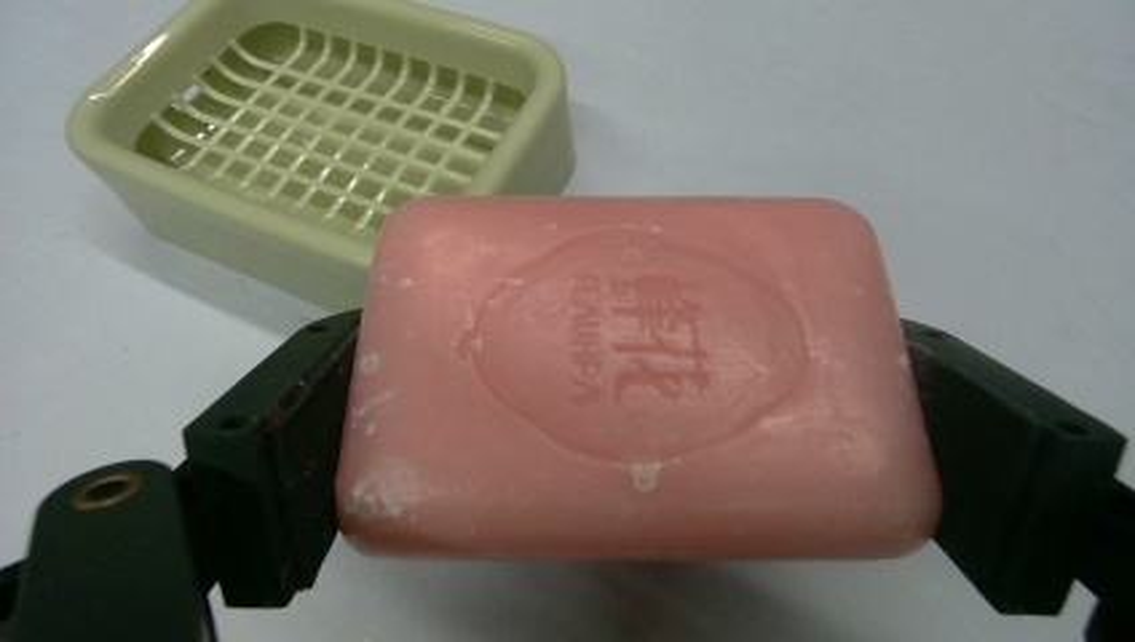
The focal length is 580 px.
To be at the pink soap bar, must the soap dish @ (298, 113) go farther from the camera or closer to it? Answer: closer
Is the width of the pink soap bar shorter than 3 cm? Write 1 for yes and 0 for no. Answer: 0
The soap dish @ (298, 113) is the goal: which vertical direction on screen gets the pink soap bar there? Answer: up
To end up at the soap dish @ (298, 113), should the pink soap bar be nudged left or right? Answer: left
